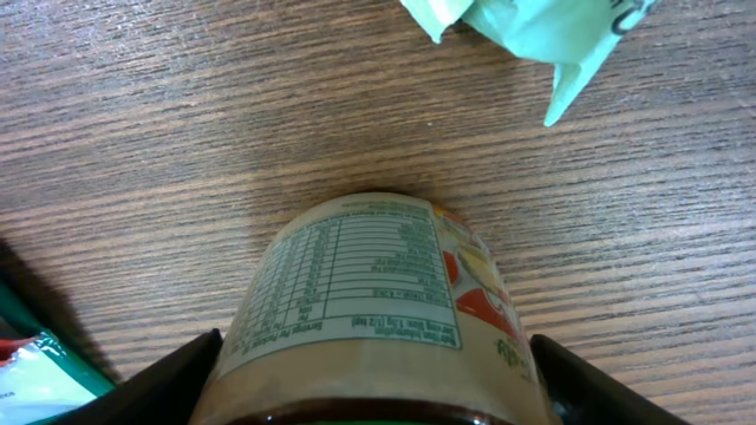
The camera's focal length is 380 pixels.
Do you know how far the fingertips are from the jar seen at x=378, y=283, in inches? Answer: Around 1.4 inches to the jar seen at x=378, y=283.
